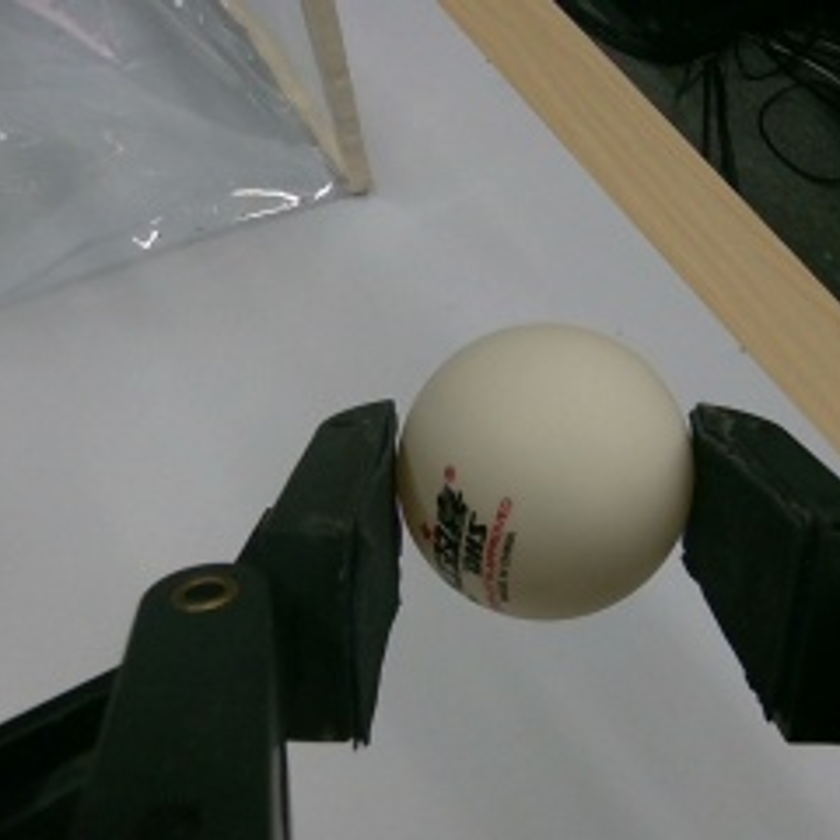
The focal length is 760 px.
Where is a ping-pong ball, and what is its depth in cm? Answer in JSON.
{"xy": [547, 463], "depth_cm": 8.3}
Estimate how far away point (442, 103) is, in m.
0.371
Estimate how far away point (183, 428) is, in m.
0.261
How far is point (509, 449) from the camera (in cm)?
8.4
